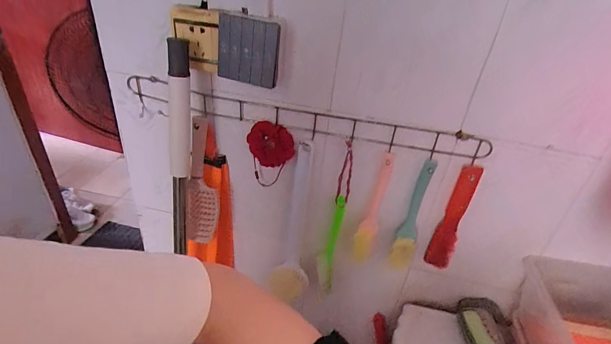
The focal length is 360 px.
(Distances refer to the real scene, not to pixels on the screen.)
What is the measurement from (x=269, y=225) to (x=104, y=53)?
0.421m

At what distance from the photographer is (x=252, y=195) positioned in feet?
2.179

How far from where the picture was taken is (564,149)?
1.689ft

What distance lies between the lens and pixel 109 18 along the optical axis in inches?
22.50

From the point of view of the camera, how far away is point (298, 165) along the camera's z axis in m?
0.601

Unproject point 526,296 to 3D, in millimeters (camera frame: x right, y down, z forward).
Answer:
(393, 222, 641)

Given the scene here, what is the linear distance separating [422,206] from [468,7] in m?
0.308

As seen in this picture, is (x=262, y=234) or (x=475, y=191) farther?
(x=262, y=234)

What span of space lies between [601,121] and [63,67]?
1.215 m

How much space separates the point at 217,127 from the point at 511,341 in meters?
0.660

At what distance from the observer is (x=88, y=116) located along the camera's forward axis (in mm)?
1104

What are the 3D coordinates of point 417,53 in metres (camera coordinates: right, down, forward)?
(0.147, -0.156, 0.474)

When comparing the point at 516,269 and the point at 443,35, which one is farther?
the point at 516,269

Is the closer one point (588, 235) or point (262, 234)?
point (588, 235)

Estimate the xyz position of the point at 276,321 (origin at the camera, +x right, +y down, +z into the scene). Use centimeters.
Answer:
(-2.4, 12.3, 29.8)

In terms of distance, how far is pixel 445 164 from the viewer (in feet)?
1.811

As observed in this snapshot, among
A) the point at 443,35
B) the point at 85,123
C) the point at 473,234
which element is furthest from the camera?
the point at 85,123

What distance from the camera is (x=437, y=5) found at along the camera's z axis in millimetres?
427

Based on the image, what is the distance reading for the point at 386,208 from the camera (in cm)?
61.8

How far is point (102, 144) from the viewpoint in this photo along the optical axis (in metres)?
1.948

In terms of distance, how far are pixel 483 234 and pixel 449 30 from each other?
1.155 feet

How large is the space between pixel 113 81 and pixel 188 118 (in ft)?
0.514

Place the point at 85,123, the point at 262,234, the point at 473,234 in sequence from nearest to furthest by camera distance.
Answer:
the point at 473,234 < the point at 262,234 < the point at 85,123
